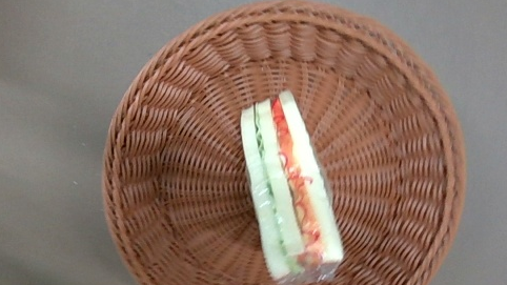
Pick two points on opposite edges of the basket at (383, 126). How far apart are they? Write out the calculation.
Physical span: about 28.6 cm
Opposite edges: (103, 176), (464, 176)
Span in pixels = 464 - 103 = 361 px
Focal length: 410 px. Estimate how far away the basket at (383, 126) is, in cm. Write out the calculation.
Distance from the camera = focal length * physical span / span in pixels = 410 * 28.6 / 361 = 32.5 cm
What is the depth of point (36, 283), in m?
0.417
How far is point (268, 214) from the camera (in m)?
0.284
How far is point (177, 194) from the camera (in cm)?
37.4
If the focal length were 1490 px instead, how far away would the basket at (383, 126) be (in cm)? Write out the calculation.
Distance from the camera = focal length * physical span / span in pixels = 1490 * 28.6 / 361 = 118.0 cm
